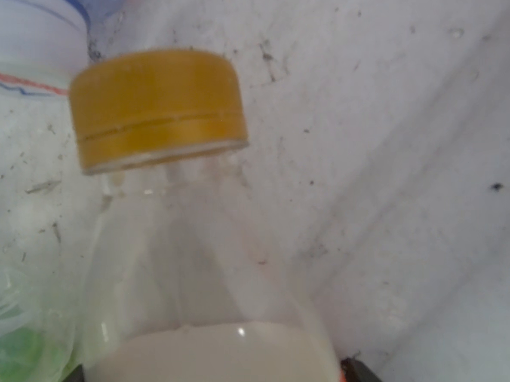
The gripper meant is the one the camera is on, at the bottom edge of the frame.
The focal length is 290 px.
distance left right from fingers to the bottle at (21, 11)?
4.4 centimetres to the left to line up with the bottle at (21, 11).
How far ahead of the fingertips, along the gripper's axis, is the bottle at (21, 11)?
1.8 centimetres more.
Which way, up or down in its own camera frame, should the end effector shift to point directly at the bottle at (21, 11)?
In the picture, up.
